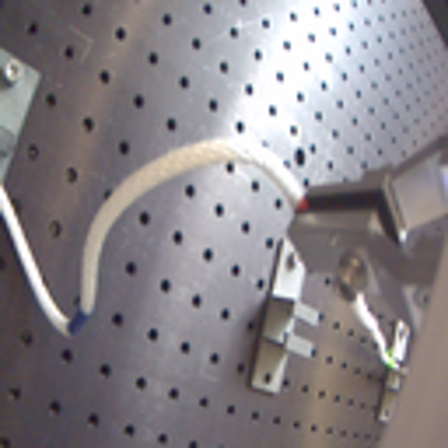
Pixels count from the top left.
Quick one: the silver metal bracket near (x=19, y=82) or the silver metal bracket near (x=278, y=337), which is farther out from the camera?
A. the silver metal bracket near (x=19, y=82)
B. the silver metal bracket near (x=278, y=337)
B.
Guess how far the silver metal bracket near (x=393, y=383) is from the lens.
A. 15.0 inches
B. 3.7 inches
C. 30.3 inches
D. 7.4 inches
A.
